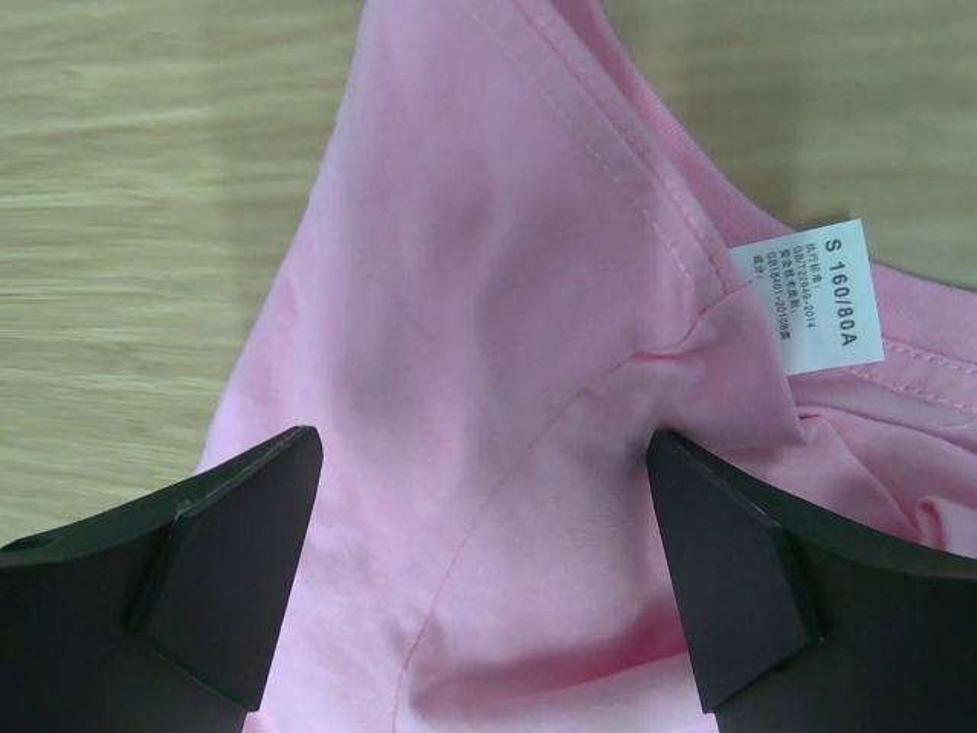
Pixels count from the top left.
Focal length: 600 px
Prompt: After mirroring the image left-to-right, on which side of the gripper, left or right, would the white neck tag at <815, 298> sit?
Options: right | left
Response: left

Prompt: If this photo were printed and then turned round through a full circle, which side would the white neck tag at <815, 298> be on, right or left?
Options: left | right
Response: right

